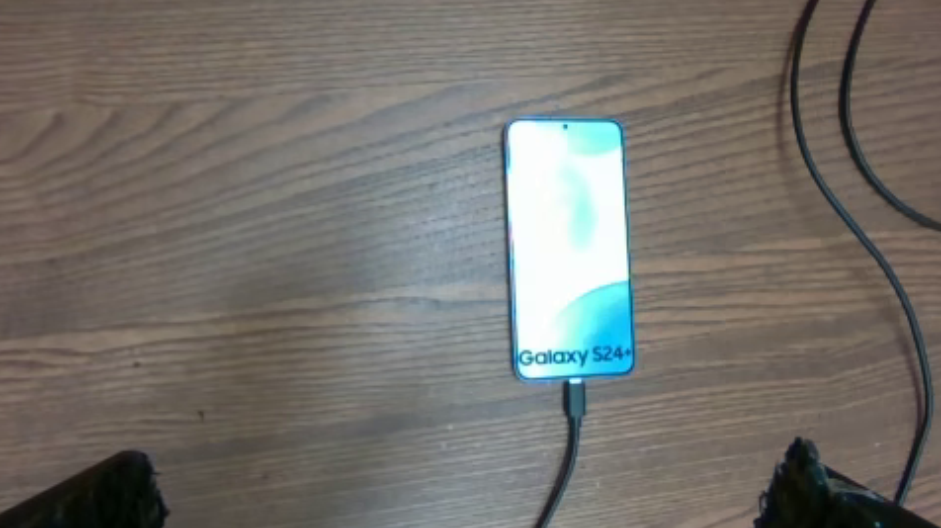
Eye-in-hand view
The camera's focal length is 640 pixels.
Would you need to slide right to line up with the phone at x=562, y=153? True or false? true
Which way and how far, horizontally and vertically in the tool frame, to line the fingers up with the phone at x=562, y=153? 5.4 centimetres to the right, 4.3 centimetres down
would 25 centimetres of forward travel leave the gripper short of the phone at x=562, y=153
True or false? true
